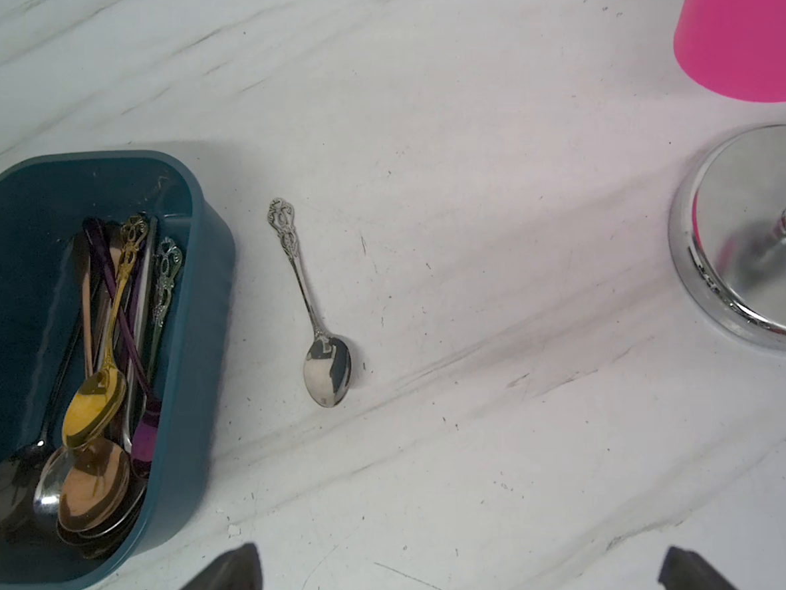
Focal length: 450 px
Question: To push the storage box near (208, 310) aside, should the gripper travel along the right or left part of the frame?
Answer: left

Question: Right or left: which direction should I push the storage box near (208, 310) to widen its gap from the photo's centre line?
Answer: left

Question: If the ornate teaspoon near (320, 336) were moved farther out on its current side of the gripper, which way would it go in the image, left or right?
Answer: left

